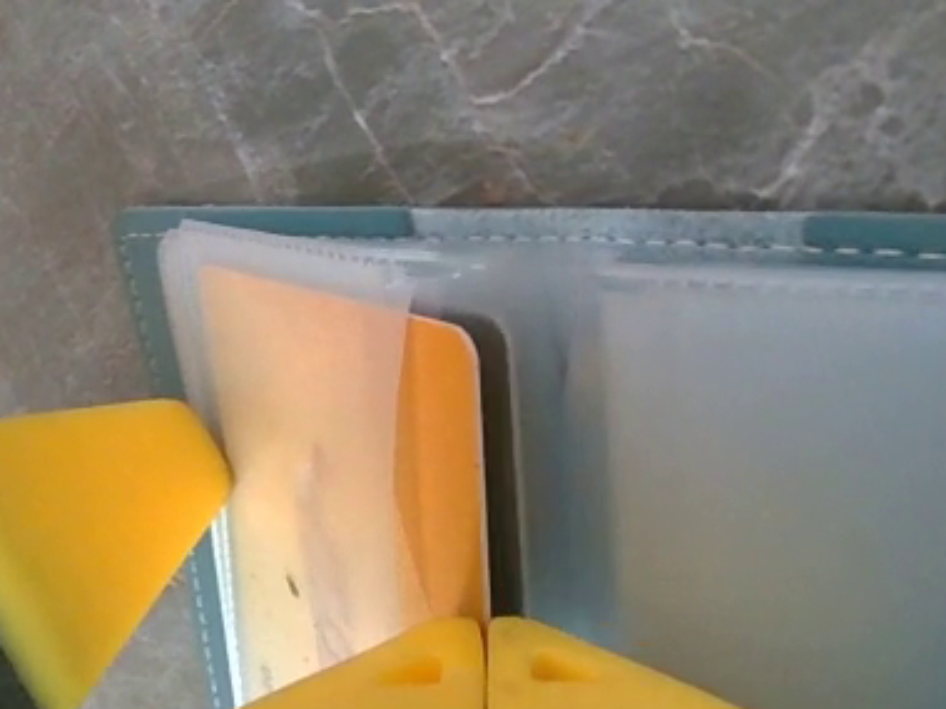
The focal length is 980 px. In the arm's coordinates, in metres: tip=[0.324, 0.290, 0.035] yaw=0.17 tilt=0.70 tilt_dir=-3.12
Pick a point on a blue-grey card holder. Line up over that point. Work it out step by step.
Blue-grey card holder: at (919, 483)
Where the gripper would land: (532, 634)
Gap right in the image: about 0.032 m
Gap up in the image: about 0.028 m
Image right, in the arm's axes = (cos(yaw), sin(yaw)) = (cos(0.17), sin(0.17)) = (0.986, 0.169)
Image up, in the arm's axes = (-sin(yaw), cos(yaw)) = (-0.169, 0.986)
Move = gap right * image right + gap up * image up = 0.032 * (0.986, 0.169) + 0.028 * (-0.169, 0.986) = (0.027, 0.033) m
New position = tip + move = (0.324, 0.290) + (0.027, 0.033) = (0.351, 0.323) m
Distance to move = sqrt(0.027^2 + 0.033^2) = 0.043 m
Lined up before moving (within 0.02 m)? 0.043 >= 0.02, so no
